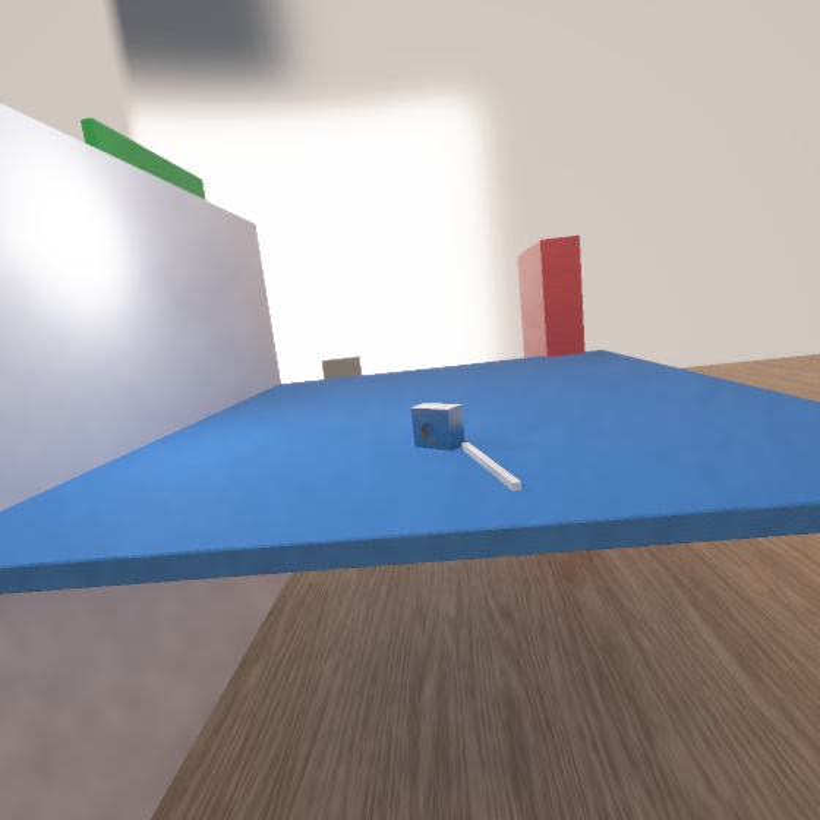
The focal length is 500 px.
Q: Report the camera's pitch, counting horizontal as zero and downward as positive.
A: 11 deg
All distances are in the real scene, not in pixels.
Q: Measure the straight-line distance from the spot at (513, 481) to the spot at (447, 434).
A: 18.6 cm
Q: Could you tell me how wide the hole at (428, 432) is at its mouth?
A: 3.0 cm
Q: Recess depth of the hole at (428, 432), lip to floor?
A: 0.7 cm
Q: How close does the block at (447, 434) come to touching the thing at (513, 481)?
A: 1.0 cm
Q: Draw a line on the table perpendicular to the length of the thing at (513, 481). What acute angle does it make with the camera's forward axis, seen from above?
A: 79 deg
